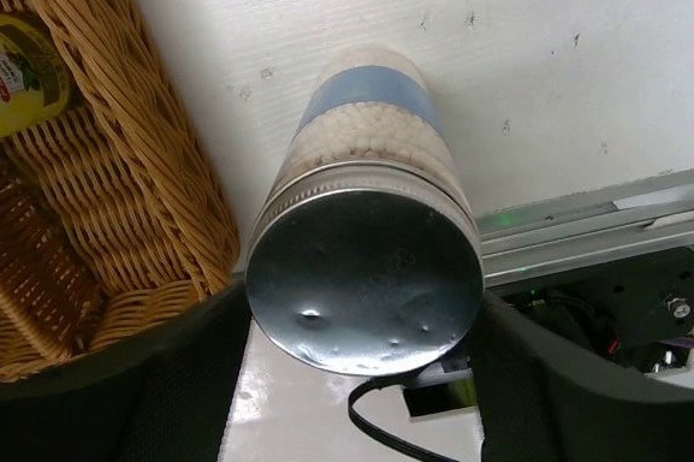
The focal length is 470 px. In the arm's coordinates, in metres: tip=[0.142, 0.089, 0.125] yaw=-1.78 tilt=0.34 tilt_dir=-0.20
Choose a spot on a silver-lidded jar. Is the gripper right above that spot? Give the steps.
Silver-lidded jar: pixel (366, 280)
Going straight down, the gripper lands at: (358, 292)
Offset right in the picture ≈ 0.004 m
Offset up in the picture ≈ 0.028 m
Picture right, in the arm's axes = (cos(yaw), sin(yaw)) = (cos(-1.78), sin(-1.78)) = (-0.208, -0.978)
Picture up, in the arm's axes = (-sin(yaw), cos(yaw)) = (0.978, -0.208)
Move = offset right × picture right + offset up × picture up = 0.004 × (-0.208, -0.978) + 0.028 × (0.978, -0.208) = (0.027, -0.010) m
Goal = tip + move = (0.142, 0.089) + (0.027, -0.010) = (0.169, 0.079) m
Length of the move = √(0.027² + (-0.010)²) = 0.029 m
Lined up (within 0.02 m)? 0.029 ≥ 0.02, so no
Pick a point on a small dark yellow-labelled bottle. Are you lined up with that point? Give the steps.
Small dark yellow-labelled bottle: pixel (31, 77)
Going straight down, the gripper lands at: (358, 292)
Offset right in the picture ≈ -0.129 m
Offset up in the picture ≈ 0.051 m
Picture right, in the arm's axes = (cos(yaw), sin(yaw)) = (cos(-1.78), sin(-1.78)) = (-0.208, -0.978)
Picture up, in the arm's axes = (-sin(yaw), cos(yaw)) = (0.978, -0.208)
Move = offset right × picture right + offset up × picture up = -0.129 × (-0.208, -0.978) + 0.051 × (0.978, -0.208) = (0.077, 0.116) m
Goal = tip + move = (0.142, 0.089) + (0.077, 0.116) = (0.219, 0.205) m
Length of the move = √(0.077² + 0.116²) = 0.139 m
Lined up (within 0.02 m)? 0.139 ≥ 0.02, so no
